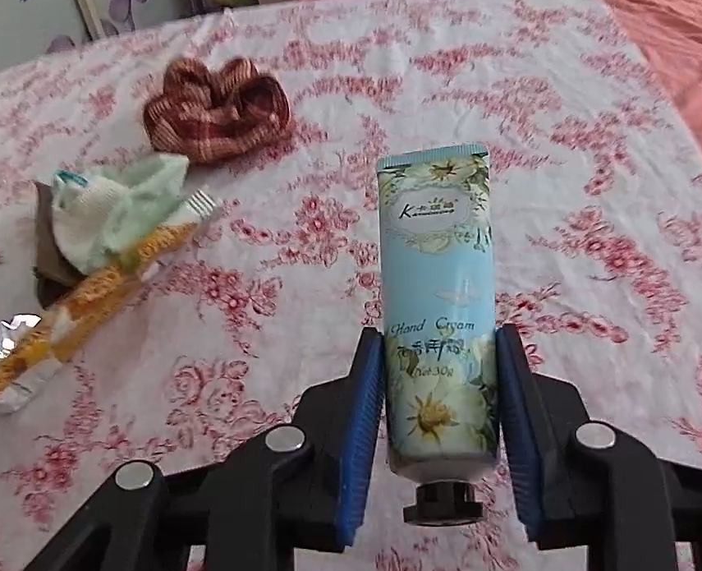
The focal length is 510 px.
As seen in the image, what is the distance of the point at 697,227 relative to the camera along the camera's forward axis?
0.19 metres

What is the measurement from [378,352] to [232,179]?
17.3cm

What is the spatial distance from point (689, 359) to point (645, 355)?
0.02 meters

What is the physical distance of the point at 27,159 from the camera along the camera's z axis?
0.32 m

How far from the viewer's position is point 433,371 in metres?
0.11

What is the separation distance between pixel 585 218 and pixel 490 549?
144 mm

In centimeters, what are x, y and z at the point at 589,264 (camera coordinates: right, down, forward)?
(9.6, -0.7, 19.0)

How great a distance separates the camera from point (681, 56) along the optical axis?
2.328ft

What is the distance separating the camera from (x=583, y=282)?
185mm

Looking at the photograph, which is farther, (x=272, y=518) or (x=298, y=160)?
(x=298, y=160)

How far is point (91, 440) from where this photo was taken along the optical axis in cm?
18.1

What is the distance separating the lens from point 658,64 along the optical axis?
695 millimetres

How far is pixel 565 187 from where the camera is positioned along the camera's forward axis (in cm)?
21.6

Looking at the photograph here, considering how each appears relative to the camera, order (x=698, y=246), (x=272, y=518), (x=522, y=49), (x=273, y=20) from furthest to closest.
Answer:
1. (x=273, y=20)
2. (x=522, y=49)
3. (x=698, y=246)
4. (x=272, y=518)

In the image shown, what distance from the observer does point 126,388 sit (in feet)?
0.63

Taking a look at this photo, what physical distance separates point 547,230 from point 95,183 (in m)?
0.21

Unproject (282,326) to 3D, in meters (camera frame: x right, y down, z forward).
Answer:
(-0.027, 0.016, 0.199)

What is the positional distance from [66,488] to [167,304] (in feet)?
0.31

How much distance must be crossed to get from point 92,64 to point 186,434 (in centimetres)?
39.3

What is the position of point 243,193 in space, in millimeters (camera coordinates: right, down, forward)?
(-55, -45, 250)

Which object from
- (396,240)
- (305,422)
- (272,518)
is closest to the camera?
(272,518)

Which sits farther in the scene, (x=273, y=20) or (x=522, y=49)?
(x=273, y=20)

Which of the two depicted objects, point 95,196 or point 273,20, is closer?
point 95,196
